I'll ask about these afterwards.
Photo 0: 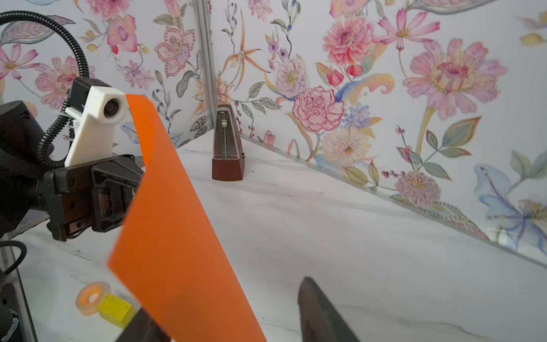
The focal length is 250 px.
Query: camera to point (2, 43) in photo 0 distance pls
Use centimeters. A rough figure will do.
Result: about 45 cm
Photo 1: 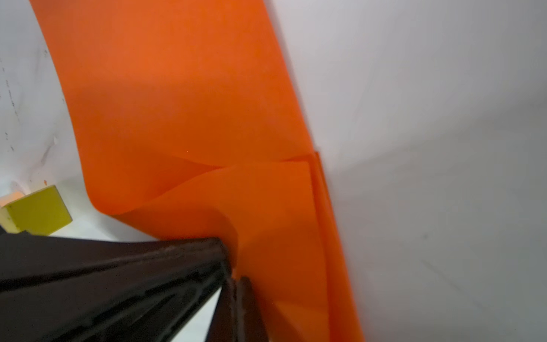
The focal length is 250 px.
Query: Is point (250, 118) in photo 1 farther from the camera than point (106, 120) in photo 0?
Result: no
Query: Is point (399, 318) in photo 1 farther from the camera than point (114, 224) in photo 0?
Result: no
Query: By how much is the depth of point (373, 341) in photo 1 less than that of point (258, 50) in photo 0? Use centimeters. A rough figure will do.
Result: 68 cm
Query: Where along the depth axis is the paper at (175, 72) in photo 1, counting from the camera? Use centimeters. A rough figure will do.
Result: about 8 cm
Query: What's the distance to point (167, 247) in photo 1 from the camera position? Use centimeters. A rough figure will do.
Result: about 9 cm
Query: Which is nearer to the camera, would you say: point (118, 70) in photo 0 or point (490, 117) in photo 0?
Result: point (490, 117) in photo 0
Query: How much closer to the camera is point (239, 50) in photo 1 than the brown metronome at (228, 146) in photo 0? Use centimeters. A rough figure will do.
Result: 62 cm
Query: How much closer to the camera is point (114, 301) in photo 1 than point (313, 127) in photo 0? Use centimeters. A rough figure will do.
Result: 71 cm
